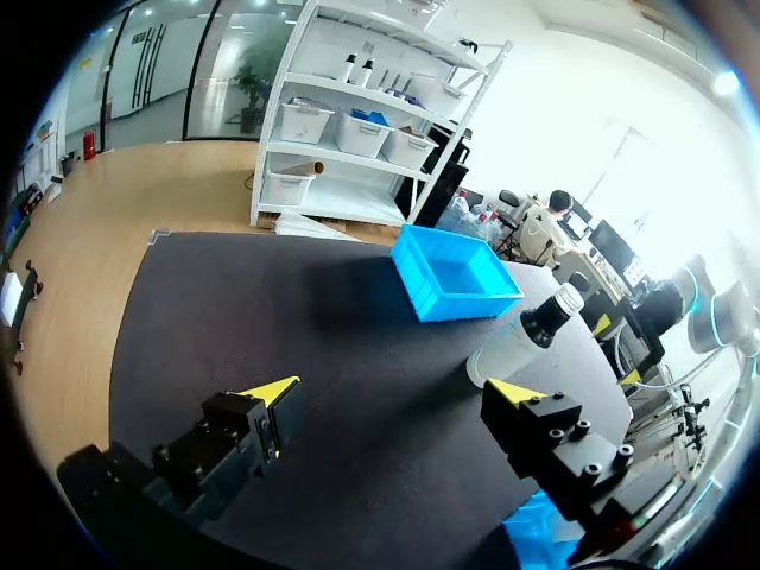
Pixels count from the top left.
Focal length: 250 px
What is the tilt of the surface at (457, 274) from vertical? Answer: Around 88°
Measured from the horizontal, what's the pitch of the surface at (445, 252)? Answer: Around 84°
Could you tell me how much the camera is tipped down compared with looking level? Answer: Around 42°
